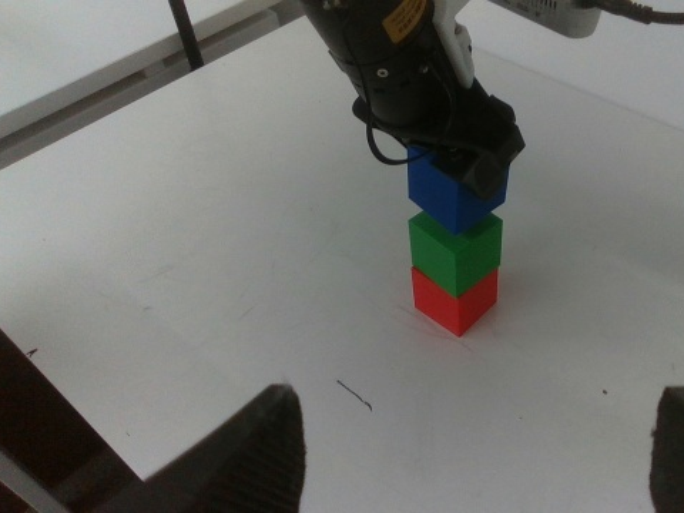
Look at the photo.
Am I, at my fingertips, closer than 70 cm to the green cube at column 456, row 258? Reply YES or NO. YES
